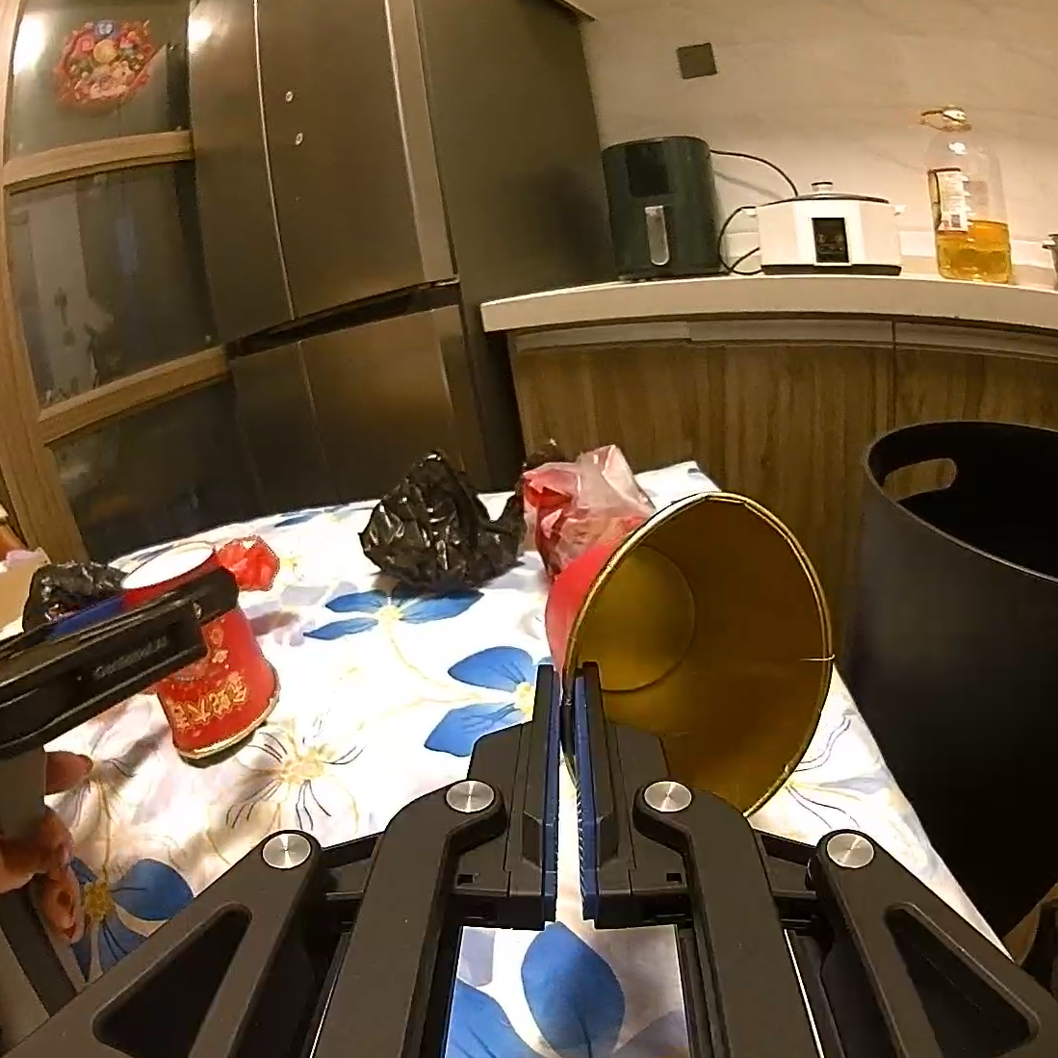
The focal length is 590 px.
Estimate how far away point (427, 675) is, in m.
0.272
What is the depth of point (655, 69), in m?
1.049
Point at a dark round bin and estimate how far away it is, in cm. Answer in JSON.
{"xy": [1041, 609], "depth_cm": 15.2}
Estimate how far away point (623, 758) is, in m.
0.093
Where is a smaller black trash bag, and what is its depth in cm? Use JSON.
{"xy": [430, 531], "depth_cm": 33.1}
